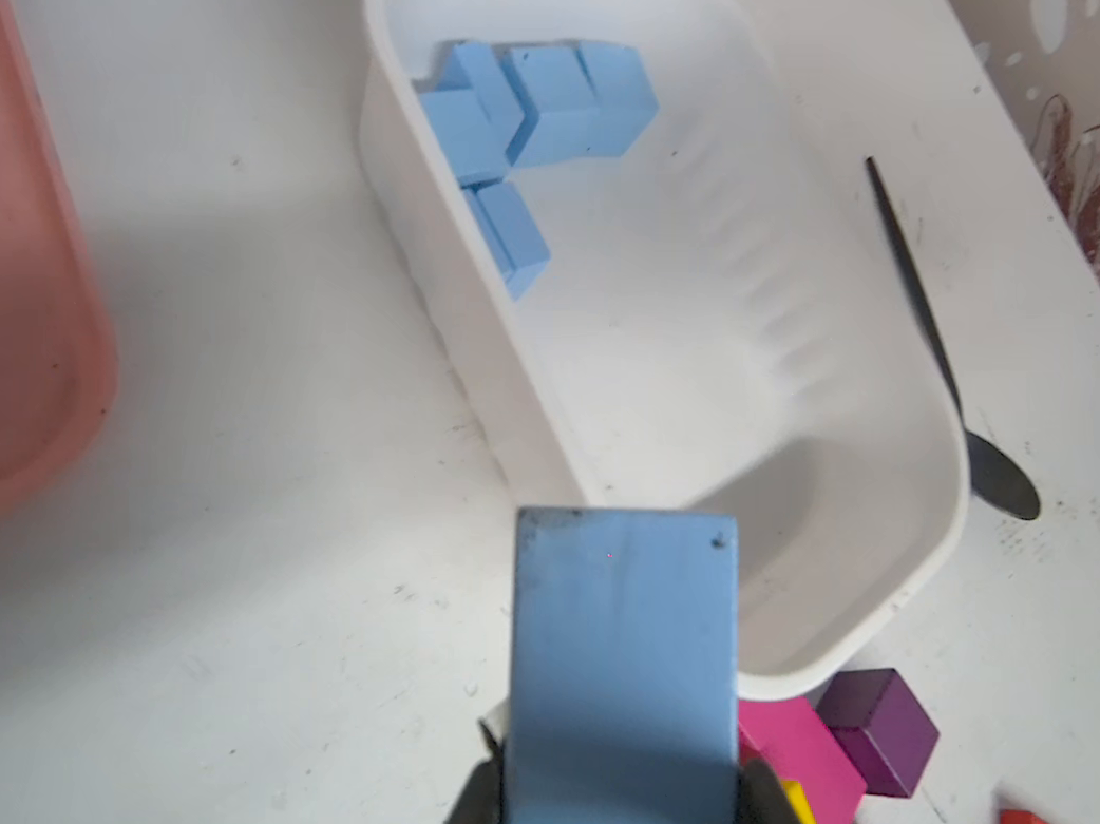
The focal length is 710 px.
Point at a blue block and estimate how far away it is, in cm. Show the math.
Location: (624, 765)
Endpoints: (506, 772), (737, 772)
Span in pixels = 737 − 506 = 231 px
Actual span ≈ 2.8 cm
Depth = focal length × actual span / span in pixels = 710 × 2.8 / 231 = 8.6 cm
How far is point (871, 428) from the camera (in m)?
0.287
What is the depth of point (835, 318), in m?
0.289
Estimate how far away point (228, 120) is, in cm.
23.3
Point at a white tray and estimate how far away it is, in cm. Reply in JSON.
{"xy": [708, 361], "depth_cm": 30.2}
